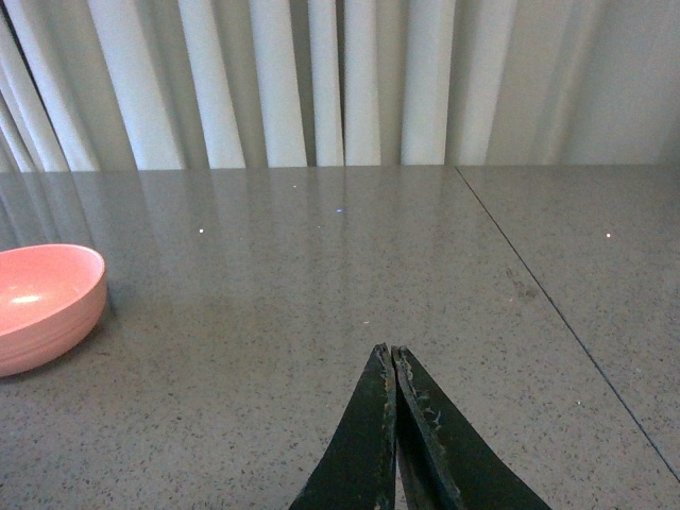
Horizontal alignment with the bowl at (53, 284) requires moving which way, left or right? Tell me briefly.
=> The bowl at (53, 284) is positioned to the gripper's left.
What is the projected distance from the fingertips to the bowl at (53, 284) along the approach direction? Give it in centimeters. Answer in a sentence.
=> The approach depth from the fingertips to the bowl at (53, 284) is about 24.1cm.
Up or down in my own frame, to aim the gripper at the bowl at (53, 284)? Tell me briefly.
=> Move the gripper down.
